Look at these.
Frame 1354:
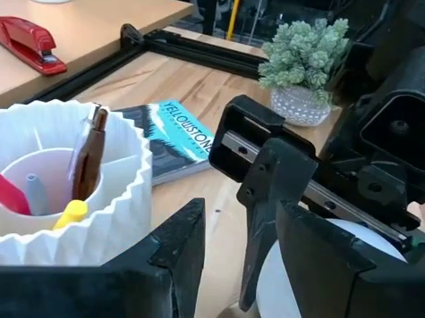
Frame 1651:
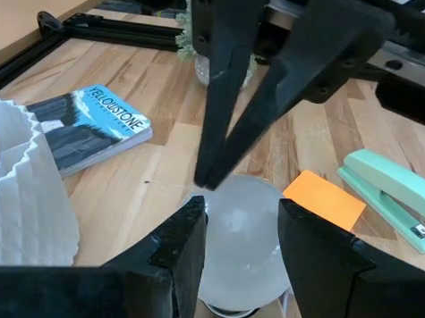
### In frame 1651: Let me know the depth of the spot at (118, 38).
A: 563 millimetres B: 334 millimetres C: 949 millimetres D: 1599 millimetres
A

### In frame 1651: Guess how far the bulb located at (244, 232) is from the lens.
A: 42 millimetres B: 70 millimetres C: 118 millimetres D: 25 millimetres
C

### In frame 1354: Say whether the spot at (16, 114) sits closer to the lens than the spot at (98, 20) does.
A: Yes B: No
A

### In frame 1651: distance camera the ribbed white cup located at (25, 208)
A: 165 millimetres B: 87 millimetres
A

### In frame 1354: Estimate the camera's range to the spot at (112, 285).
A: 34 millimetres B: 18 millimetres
A

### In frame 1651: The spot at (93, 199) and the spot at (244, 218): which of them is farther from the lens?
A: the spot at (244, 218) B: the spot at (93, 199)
B

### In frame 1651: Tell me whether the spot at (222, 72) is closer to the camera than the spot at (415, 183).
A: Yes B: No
A

